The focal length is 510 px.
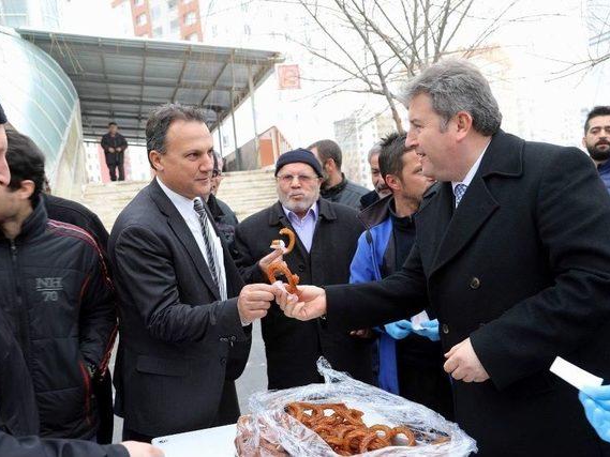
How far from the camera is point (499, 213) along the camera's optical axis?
171 centimetres

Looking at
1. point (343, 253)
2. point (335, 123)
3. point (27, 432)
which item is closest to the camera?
point (27, 432)

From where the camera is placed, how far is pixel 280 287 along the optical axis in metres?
2.01

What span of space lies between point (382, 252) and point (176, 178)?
1.16 metres

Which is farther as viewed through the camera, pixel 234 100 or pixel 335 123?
pixel 234 100

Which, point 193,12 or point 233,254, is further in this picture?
point 193,12

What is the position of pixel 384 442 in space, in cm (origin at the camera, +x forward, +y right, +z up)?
(145, 22, -61)

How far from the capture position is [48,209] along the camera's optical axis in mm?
2566

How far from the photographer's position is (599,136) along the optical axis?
4.32 m

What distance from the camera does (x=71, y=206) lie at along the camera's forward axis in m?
2.63

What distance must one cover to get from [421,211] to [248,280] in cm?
133

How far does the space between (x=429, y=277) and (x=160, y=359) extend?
1.14 metres

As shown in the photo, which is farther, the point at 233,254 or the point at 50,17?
the point at 50,17

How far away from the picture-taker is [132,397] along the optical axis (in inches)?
85.3

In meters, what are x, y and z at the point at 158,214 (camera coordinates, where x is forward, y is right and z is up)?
(2.24, -0.64, 0.06)

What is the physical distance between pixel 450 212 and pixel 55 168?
11.6 meters

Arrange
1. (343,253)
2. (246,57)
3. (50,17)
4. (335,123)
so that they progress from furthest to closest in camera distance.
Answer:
(246,57), (335,123), (50,17), (343,253)

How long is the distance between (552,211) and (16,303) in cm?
205

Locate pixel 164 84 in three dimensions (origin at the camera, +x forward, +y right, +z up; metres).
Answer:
(18.86, -5.16, 5.32)

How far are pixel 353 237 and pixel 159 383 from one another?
157 centimetres

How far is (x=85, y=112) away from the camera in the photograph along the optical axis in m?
25.1

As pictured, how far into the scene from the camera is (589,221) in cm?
154

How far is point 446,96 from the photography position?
183cm
